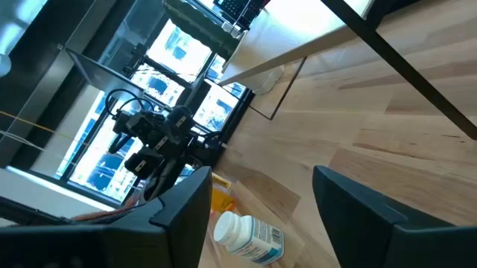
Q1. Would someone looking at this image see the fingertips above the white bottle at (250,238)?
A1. yes

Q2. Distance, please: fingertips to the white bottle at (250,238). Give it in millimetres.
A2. 216 millimetres

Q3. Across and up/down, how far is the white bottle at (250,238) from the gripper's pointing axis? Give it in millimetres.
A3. left by 1 millimetre / down by 167 millimetres

